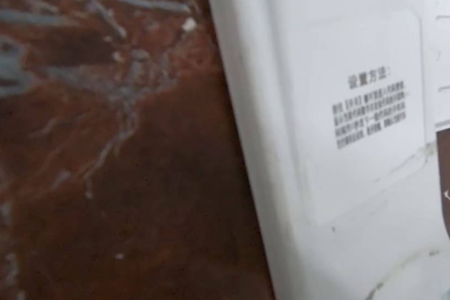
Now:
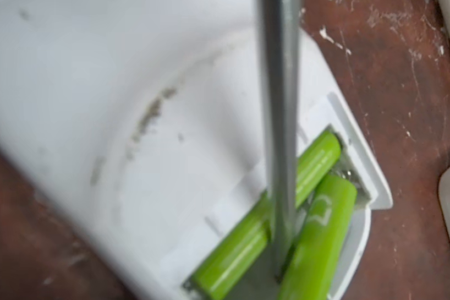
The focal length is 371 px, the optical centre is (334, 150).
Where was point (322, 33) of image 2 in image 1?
[445, 194]
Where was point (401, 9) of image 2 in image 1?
out of view
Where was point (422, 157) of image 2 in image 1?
out of view
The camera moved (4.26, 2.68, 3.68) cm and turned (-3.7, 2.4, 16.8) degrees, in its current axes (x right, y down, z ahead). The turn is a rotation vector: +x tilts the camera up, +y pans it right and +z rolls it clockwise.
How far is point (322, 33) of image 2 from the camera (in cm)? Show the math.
Match in image 1: (445, 194)
Lens distortion: small, but non-square pixels can throw off triangulation
Estimated depth ≈ 10.9 cm
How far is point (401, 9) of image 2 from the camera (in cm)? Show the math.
Match in image 1: out of view, so can't triangulate
Estimated depth ≈ 13.9 cm
